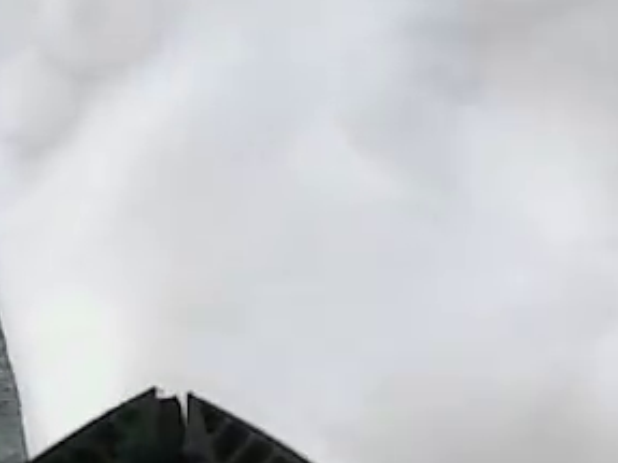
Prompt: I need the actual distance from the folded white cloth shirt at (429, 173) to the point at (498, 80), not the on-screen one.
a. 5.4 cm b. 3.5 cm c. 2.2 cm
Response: c

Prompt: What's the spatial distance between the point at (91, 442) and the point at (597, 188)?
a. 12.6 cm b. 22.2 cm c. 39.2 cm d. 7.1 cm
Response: a

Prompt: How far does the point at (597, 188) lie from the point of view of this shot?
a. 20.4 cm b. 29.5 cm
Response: a

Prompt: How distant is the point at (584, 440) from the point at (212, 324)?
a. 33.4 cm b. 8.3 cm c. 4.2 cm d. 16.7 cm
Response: b

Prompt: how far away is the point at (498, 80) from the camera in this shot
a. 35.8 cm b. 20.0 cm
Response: b

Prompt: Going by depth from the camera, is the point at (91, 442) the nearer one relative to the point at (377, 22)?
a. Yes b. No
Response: a

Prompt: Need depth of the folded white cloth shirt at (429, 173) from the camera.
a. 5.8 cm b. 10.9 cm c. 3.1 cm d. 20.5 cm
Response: d

